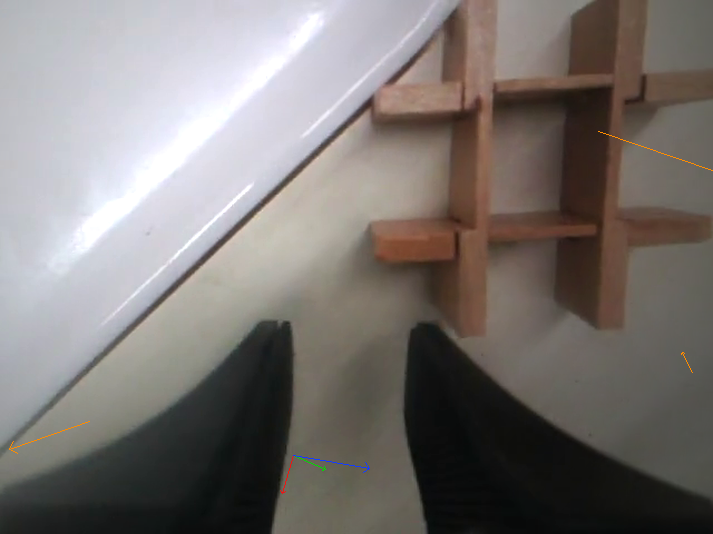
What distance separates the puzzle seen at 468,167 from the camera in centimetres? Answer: 12.5
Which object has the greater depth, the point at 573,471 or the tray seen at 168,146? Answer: tray seen at 168,146
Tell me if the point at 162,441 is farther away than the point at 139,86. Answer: no
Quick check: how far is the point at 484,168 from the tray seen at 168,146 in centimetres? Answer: 7.7
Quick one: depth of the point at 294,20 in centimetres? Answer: 13.4
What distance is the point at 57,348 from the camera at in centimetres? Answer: 14.3
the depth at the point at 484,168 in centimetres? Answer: 11.9
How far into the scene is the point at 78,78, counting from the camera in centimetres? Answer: 13.6
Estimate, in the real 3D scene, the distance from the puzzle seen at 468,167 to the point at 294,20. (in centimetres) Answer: 5.6
